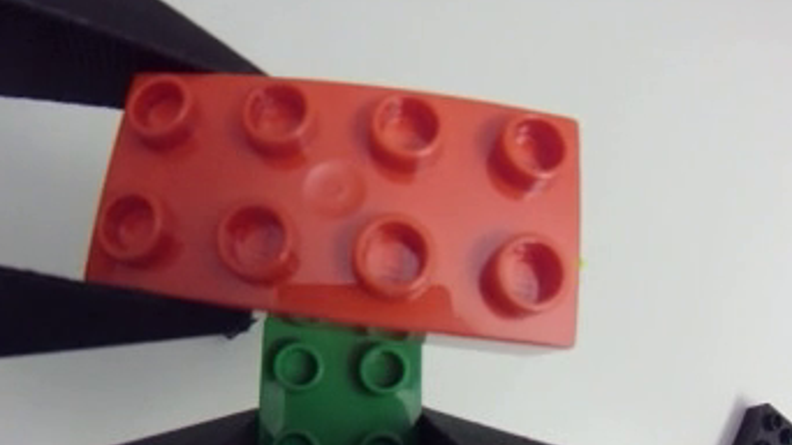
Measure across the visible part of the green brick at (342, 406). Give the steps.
Physical size: about 3.0 cm
Opposite edges: (260, 401), (420, 411)
Size in the image = sqrt((420 - 260)^2 + (411 - 401)^2) = 160 px
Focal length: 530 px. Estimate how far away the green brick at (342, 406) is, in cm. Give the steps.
Distance = focal length * physical size / size in the image = 530 * 3.0 / 160 = 9.9 cm
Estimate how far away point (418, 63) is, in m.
0.298
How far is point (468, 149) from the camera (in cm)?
6.3
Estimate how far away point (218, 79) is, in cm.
6.5
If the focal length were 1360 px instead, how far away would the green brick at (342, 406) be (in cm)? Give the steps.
Distance = focal length * physical size / size in the image = 1360 * 3.0 / 160 = 25.5 cm
